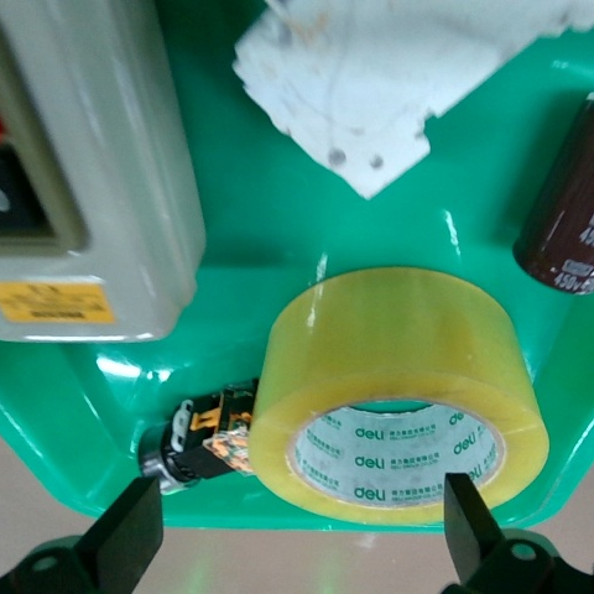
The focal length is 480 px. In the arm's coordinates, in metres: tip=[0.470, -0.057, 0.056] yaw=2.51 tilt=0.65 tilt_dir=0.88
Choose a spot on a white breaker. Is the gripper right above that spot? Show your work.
White breaker: at (357, 74)
Spot straight below the gripper: (316, 354)
Offset right in the image ~ 0.016 m
Offset up in the image ~ 0.126 m
Image right, in the arm's axes = (cos(yaw), sin(yaw)) = (cos(2.51), sin(2.51)) = (-0.807, 0.590)
Image up, in the arm's axes = (-sin(yaw), cos(yaw)) = (-0.590, -0.807)
Move = offset right * image right + offset up * image up = 0.016 * (-0.807, 0.590) + 0.126 * (-0.590, -0.807) = (-0.087, -0.092) m
Target = tip + move = (0.470, -0.057) + (-0.087, -0.092) = (0.383, -0.149) m
Distance to move = sqrt((-0.087)**2 + (-0.092)**2) = 0.127 m
Lined up (within 0.02 m)? 0.127 >= 0.02, so no
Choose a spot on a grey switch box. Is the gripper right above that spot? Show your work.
Grey switch box: at (47, 185)
Spot straight below the gripper: (316, 354)
Offset right in the image ~ -0.049 m
Offset up in the image ~ 0.109 m
Image right, in the arm's axes = (cos(yaw), sin(yaw)) = (cos(2.51), sin(2.51)) = (-0.807, 0.590)
Image up, in the arm's axes = (-sin(yaw), cos(yaw)) = (-0.590, -0.807)
Move = offset right * image right + offset up * image up = -0.049 * (-0.807, 0.590) + 0.109 * (-0.590, -0.807) = (-0.025, -0.117) m
Target = tip + move = (0.470, -0.057) + (-0.025, -0.117) = (0.445, -0.174) m
Distance to move = sqrt((-0.025)**2 + (-0.117)**2) = 0.120 m
Lined up (within 0.02 m)? 0.120 >= 0.02, so no
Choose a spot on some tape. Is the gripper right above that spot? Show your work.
Tape: at (399, 384)
Spot straight below the gripper: (316, 354)
Offset right in the image ~ 0.029 m
Offset up in the image ~ 0.042 m (measured in the arm's xy plane; from this camera angle, the point appears below the landing spot)
Image right, in the arm's axes = (cos(yaw), sin(yaw)) = (cos(2.51), sin(2.51)) = (-0.807, 0.590)
Image up, in the arm's axes = (-sin(yaw), cos(yaw)) = (-0.590, -0.807)
Move = offset right * image right + offset up * image up = 0.029 * (-0.807, 0.590) + 0.042 * (-0.590, -0.807) = (-0.048, -0.017) m
Target = tip + move = (0.470, -0.057) + (-0.048, -0.017) = (0.422, -0.074) m
Distance to move = sqrt((-0.048)**2 + (-0.017)**2) = 0.051 m
Lined up (within 0.02 m)? 0.051 >= 0.02, so no
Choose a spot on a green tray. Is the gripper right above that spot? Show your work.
Green tray: at (60, 459)
Spot straight below the gripper: (316, 354)
Offset right in the image ~ -0.123 m
Offset up in the image ~ -0.049 m
Image right, in the arm's axes = (cos(yaw), sin(yaw)) = (cos(2.51), sin(2.51)) = (-0.807, 0.590)
Image up, in the arm's axes = (-sin(yaw), cos(yaw)) = (-0.590, -0.807)
Move = offset right * image right + offset up * image up = -0.123 * (-0.807, 0.590) + (-0.049) * (-0.590, -0.807) = (0.128, -0.033) m
Target = tip + move = (0.470, -0.057) + (0.128, -0.033) = (0.598, -0.090) m
Distance to move = sqrt(0.128**2 + (-0.033)**2) = 0.132 m
Lined up (within 0.02 m)? 0.132 >= 0.02, so no
